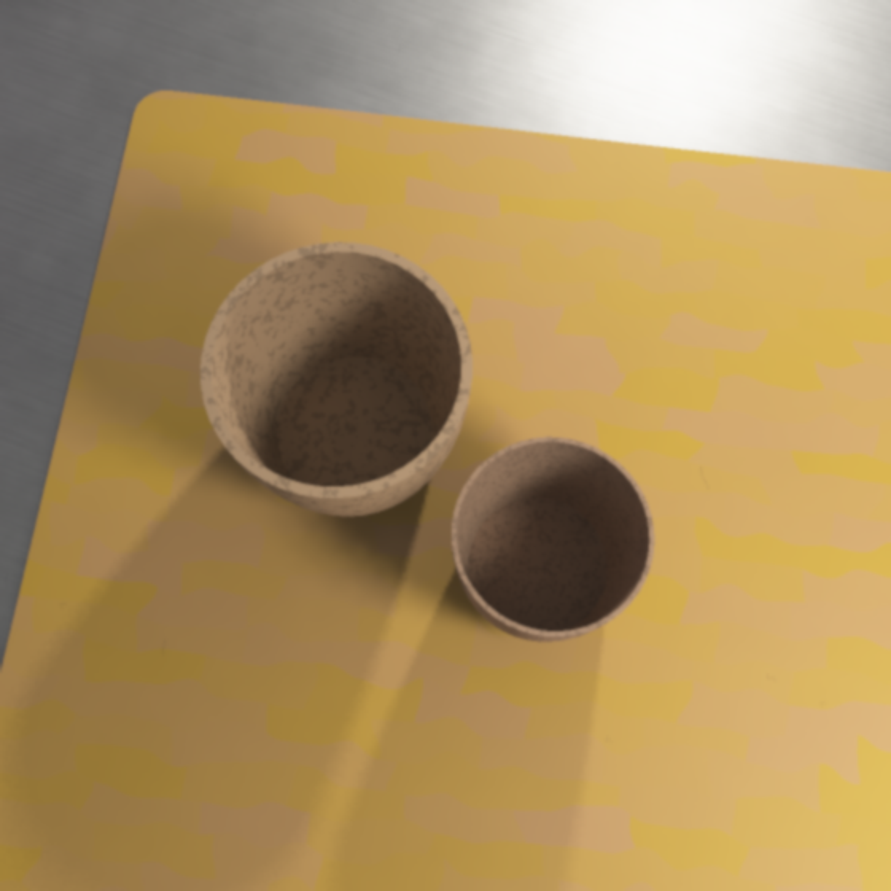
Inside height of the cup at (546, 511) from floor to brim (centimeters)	7.7 cm
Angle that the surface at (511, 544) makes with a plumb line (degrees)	90 degrees
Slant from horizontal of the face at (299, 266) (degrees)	87 degrees
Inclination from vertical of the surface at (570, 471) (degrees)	5 degrees
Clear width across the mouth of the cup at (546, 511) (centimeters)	8.0 cm
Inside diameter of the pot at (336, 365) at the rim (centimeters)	10.5 cm
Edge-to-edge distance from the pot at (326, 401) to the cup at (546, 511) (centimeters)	1.5 cm
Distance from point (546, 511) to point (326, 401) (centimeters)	12.3 cm
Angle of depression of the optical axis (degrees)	74 degrees
